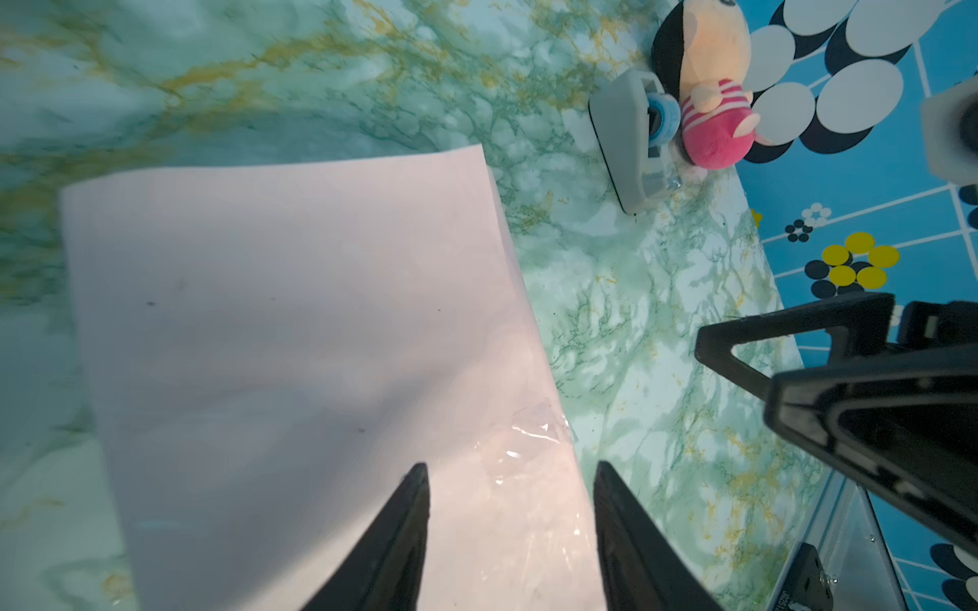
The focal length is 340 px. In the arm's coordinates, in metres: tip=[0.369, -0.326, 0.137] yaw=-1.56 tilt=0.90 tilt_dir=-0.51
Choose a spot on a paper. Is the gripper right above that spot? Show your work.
Paper: at (334, 249)
Where the gripper would land: (392, 435)
Gap right in the image ~ -0.046 m
Gap up in the image ~ 0.073 m
Image right, in the arm's axes = (cos(yaw), sin(yaw)) = (cos(-1.56), sin(-1.56)) = (0.011, -1.000)
Image up, in the arm's axes = (-sin(yaw), cos(yaw)) = (1.000, 0.011)
Move = gap right * image right + gap up * image up = -0.046 * (0.011, -1.000) + 0.073 * (1.000, 0.011) = (0.072, 0.047) m
Goal = tip + move = (0.369, -0.326) + (0.072, 0.047) = (0.441, -0.279) m
Distance to move = sqrt(0.072**2 + 0.047**2) = 0.086 m
Lined up (within 0.02 m)? 0.086 >= 0.02, so no
